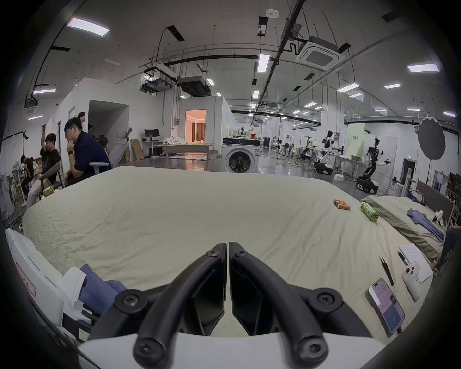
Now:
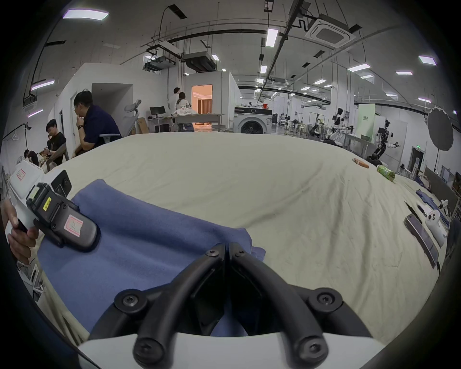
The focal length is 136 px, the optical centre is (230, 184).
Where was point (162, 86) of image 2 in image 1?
[157, 108]
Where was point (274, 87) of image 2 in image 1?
[266, 111]
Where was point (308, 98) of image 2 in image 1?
[299, 120]
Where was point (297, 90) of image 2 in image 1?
[289, 113]
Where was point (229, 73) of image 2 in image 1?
[222, 98]
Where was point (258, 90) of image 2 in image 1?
[251, 114]
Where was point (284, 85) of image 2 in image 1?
[276, 109]
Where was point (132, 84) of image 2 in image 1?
[128, 105]
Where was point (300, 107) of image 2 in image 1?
[292, 129]
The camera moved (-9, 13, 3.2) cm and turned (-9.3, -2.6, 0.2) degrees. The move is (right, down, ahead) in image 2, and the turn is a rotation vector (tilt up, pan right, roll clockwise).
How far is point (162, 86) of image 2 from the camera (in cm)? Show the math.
In image 1: (157, 108)
Lens distortion: too large to triangulate
Depth by eye ≈ 494.7 cm
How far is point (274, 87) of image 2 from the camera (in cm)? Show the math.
In image 1: (266, 111)
Lens distortion: too large to triangulate
Depth by eye ≈ 650.8 cm
